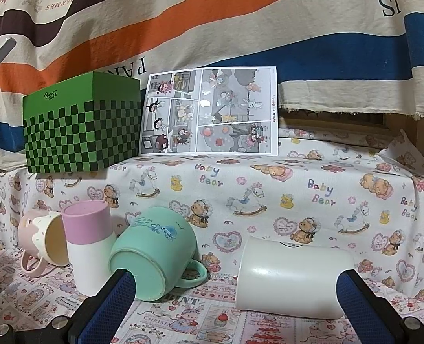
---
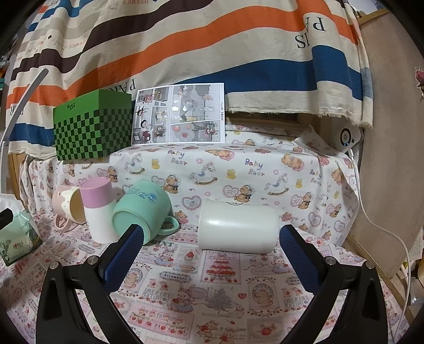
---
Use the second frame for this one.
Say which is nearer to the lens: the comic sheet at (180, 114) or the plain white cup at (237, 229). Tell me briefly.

The plain white cup, I think.

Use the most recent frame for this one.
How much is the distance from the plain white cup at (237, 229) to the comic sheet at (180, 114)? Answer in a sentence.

It's about 0.283 m.

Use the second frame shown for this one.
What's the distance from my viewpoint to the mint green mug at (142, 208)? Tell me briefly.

Around 0.226 m.

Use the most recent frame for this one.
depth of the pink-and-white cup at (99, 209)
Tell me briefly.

Roughly 0.222 m from the viewpoint.

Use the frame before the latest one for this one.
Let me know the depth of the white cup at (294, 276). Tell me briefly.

About 0.197 m.

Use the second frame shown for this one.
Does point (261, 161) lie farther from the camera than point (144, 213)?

yes

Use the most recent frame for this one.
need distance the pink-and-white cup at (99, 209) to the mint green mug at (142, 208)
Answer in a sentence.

I get 0.083 m.

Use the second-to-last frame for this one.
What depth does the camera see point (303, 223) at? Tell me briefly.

0.267 m or so.

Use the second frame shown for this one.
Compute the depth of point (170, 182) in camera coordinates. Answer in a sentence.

The depth is 0.286 m.

